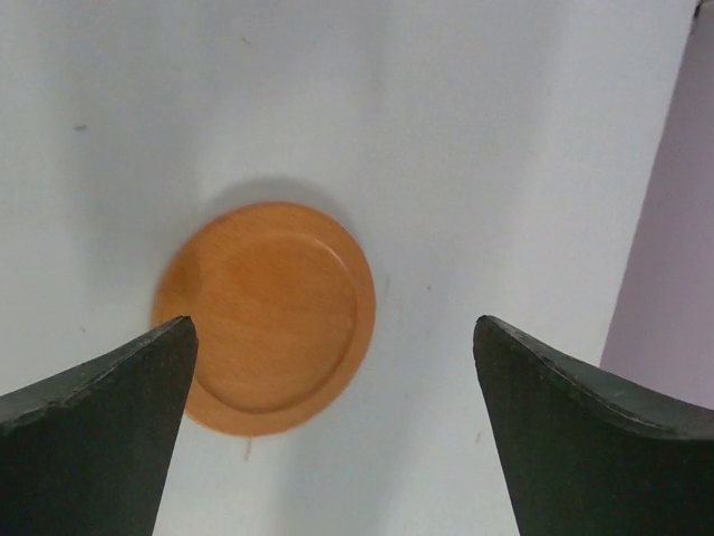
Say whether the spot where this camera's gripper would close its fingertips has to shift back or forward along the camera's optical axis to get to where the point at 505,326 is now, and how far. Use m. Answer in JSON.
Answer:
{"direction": "back", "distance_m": 0.018}

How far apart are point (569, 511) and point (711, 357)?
0.324m

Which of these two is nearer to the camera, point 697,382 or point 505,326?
point 505,326

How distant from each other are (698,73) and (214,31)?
14.60 inches

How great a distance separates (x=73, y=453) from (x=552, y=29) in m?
0.266

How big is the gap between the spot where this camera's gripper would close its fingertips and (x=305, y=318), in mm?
44

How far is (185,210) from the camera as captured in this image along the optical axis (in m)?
0.160

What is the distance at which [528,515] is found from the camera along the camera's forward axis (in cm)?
11.0

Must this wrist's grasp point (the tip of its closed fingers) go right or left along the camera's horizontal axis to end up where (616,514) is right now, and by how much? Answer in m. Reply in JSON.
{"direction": "right", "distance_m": 0.048}

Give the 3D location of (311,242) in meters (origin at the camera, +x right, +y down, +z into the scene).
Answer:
(-0.018, -0.010, 0.186)

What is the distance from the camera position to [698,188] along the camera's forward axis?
1.181ft

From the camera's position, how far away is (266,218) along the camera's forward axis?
17.5cm

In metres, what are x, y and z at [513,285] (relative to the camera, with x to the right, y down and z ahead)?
(0.084, 0.009, 0.263)

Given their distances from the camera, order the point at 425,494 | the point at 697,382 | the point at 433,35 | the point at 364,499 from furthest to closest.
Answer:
1. the point at 697,382
2. the point at 425,494
3. the point at 364,499
4. the point at 433,35

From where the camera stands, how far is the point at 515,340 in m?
0.119

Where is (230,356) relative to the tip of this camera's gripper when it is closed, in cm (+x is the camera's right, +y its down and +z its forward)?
(-4.0, 1.5, 2.7)

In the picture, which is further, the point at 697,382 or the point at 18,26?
the point at 697,382

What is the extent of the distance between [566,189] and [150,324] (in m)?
0.227

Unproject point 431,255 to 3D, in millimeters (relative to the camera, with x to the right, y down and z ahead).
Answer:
(34, -6, 225)

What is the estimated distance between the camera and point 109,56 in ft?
0.457

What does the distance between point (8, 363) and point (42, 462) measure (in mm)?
88

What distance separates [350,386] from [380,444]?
3.9 cm

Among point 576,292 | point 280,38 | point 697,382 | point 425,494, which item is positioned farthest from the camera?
point 697,382

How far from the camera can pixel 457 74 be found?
21.4cm

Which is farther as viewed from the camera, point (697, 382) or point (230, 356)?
point (697, 382)

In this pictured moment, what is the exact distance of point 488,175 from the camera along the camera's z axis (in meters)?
0.236

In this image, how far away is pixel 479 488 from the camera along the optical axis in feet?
0.919
